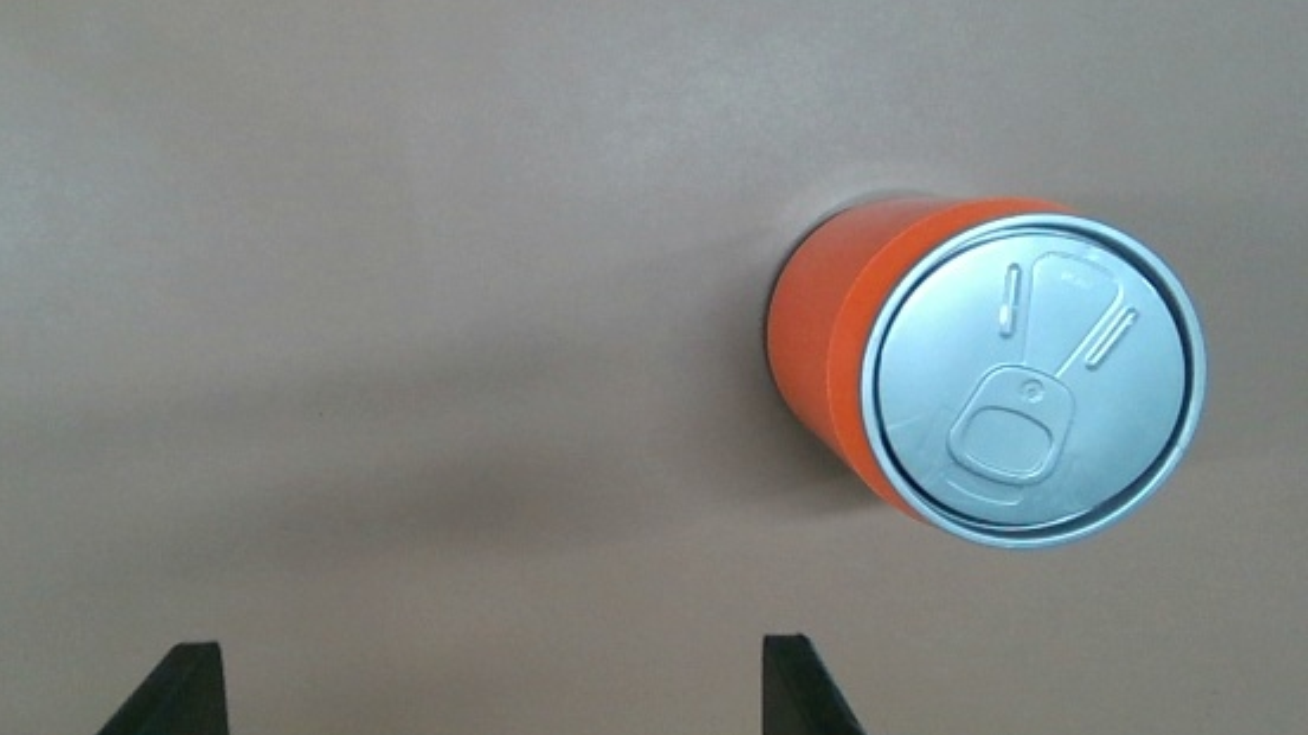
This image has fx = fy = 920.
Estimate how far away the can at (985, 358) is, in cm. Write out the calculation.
Real size ≈ 16.7 cm
Endpoints: (917, 515), (1054, 202)
Size in the image = √((1054 − 917)² + (515 − 202)²) = 342 px
Depth = focal length × real size / size in the image = 920 × 16.7 / 342 = 44.9 cm
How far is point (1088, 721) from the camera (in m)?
0.674
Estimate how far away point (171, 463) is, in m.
0.689
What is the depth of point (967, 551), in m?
0.664
